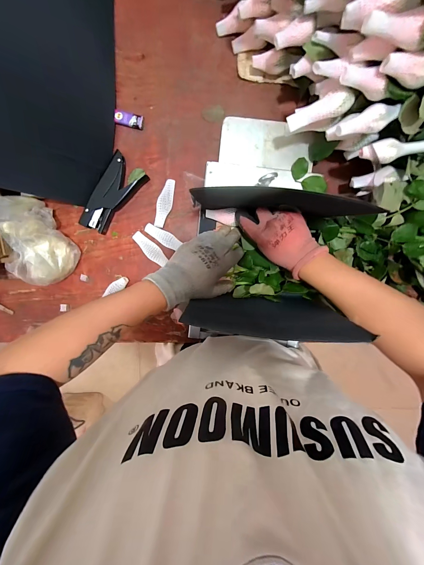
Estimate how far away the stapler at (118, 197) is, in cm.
46.5
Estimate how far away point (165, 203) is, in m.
0.460
